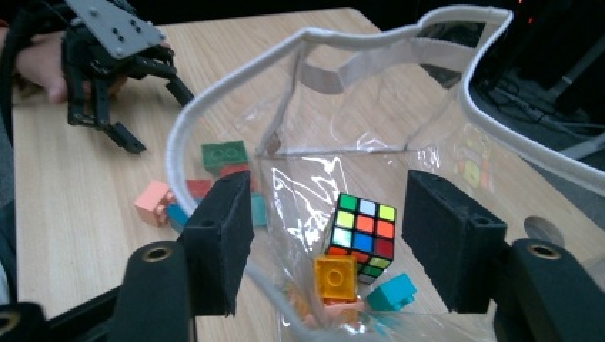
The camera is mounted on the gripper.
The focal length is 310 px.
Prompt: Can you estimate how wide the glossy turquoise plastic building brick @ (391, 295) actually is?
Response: Roughly 24 millimetres.

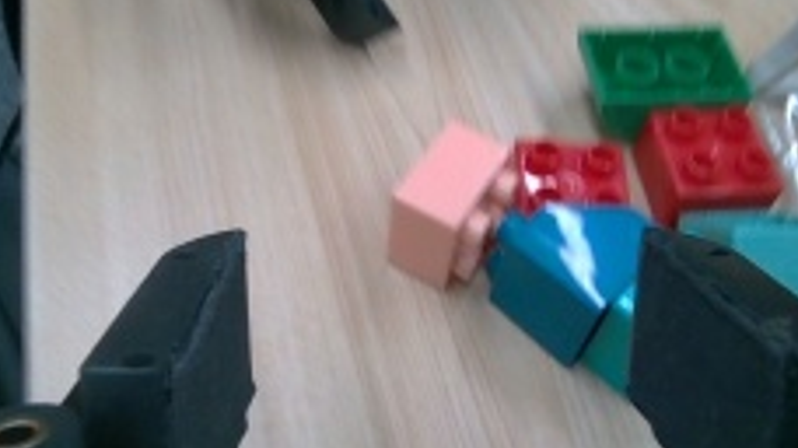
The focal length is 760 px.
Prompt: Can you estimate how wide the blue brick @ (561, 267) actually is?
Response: Roughly 33 millimetres.

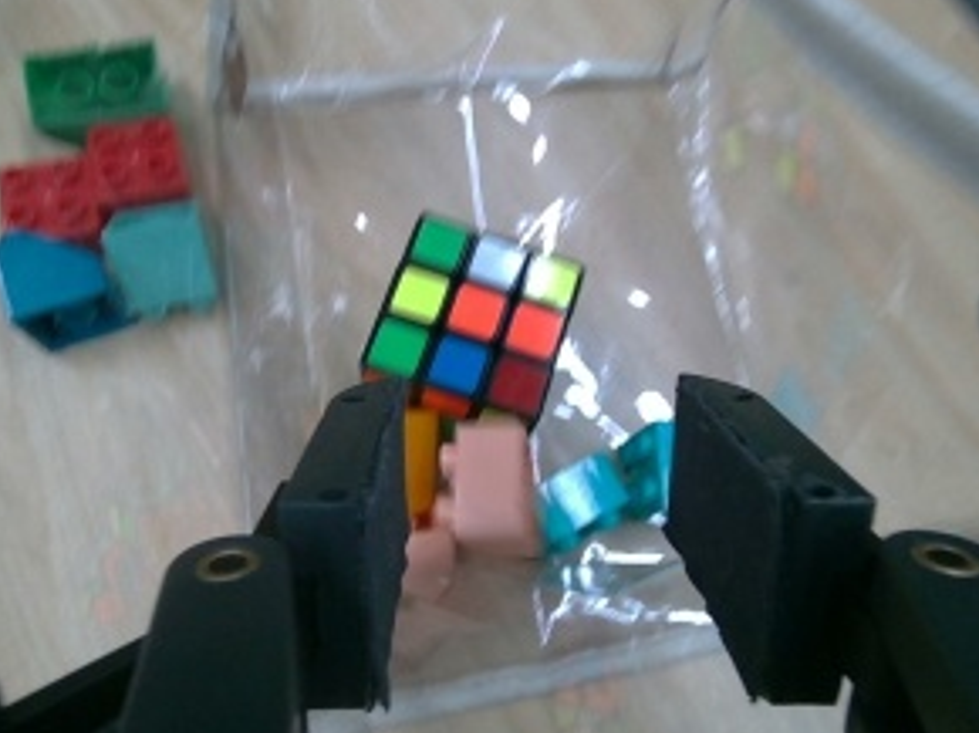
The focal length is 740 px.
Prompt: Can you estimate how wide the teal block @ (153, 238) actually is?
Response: Roughly 33 millimetres.

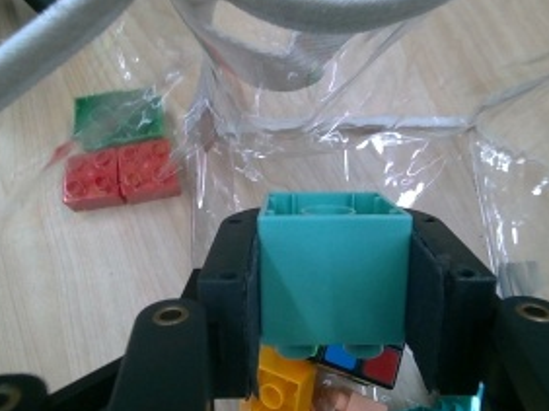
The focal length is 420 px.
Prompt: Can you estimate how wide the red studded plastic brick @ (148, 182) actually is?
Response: Roughly 32 millimetres.

